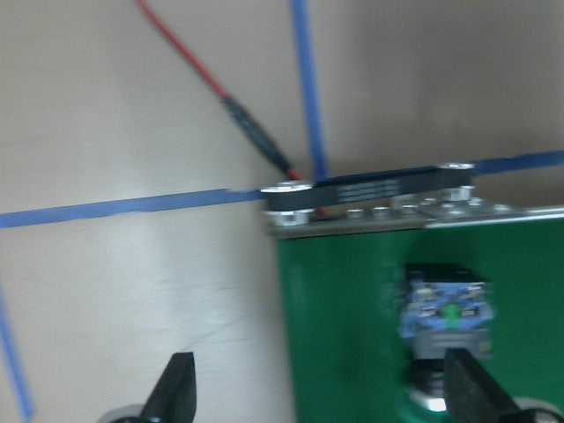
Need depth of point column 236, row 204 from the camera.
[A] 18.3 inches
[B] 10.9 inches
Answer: B
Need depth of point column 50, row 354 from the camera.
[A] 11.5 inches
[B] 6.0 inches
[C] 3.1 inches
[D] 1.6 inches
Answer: A
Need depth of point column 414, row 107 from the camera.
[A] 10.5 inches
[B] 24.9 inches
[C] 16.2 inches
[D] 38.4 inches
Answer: A
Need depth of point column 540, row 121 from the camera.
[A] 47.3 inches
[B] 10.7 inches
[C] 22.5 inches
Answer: B
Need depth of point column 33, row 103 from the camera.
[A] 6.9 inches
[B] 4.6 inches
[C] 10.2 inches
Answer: C
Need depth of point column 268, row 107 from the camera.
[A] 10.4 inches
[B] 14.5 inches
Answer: A
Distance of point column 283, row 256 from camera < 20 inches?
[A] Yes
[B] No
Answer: A
